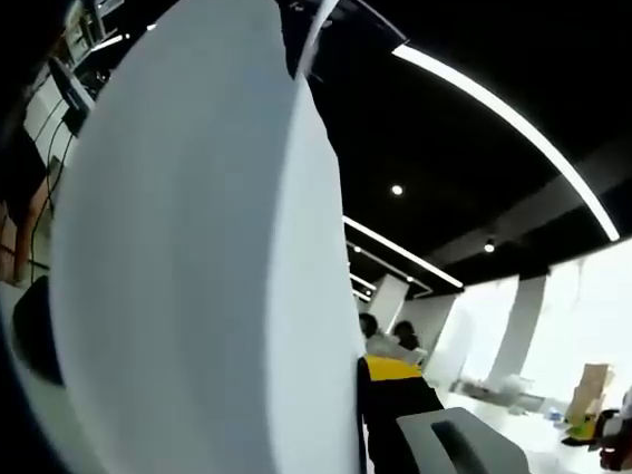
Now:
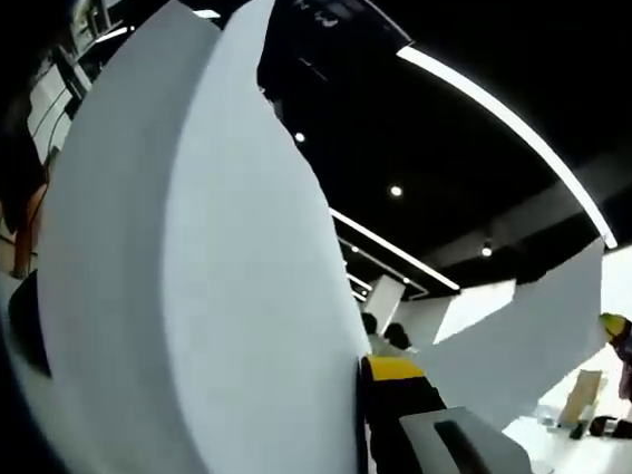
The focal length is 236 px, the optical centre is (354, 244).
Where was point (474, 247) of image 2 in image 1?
[477, 243]
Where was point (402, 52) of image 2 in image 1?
[398, 51]
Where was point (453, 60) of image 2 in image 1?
[449, 58]
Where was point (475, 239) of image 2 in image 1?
[478, 236]
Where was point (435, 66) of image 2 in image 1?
[431, 64]
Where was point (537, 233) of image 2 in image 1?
[539, 228]
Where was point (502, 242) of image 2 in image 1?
[504, 238]
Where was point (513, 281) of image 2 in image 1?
[516, 277]
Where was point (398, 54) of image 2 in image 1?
[393, 52]
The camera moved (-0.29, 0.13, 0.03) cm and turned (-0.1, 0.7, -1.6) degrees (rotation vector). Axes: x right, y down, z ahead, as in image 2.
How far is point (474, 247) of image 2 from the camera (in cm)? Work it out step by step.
In image 1: (477, 243)
Lens distortion: too large to triangulate
Estimated depth ≈ 336.2 cm
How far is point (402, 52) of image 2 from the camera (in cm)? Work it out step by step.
In image 1: (398, 51)
Lens distortion: too large to triangulate
Estimated depth ≈ 127.8 cm
